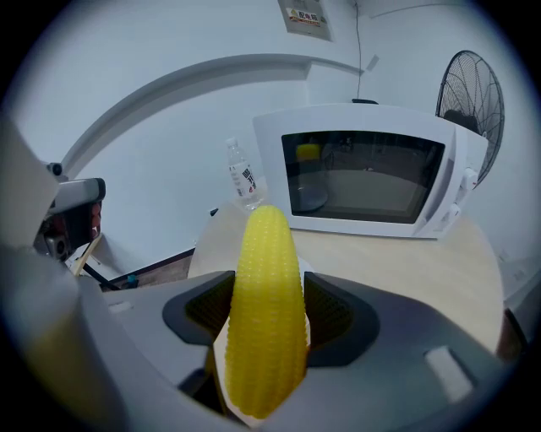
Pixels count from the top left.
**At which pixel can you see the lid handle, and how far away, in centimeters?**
Lid handle not found

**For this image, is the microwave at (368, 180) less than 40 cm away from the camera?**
Yep

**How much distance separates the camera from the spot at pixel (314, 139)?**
16.9 cm

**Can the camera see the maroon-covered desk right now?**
Nope

